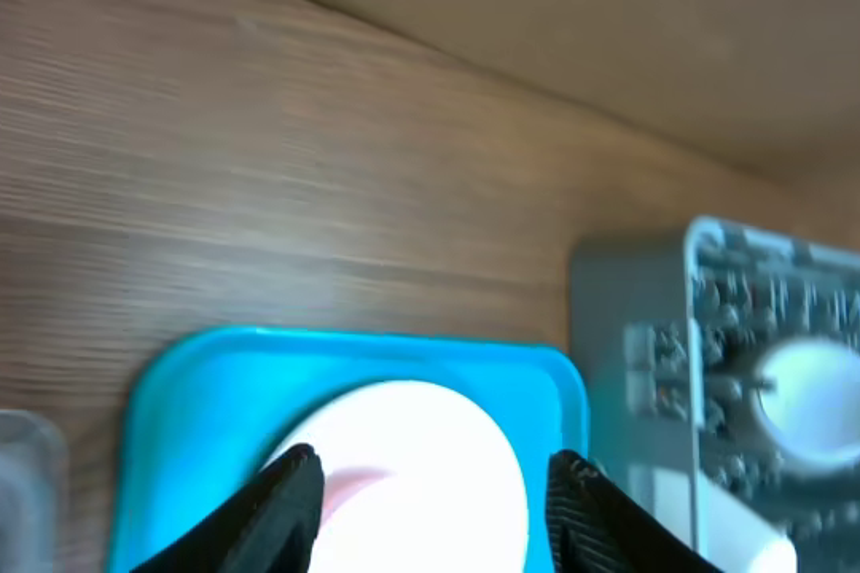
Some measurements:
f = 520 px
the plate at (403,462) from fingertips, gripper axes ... left by 0.020 m, down by 0.167 m, forward by 0.170 m
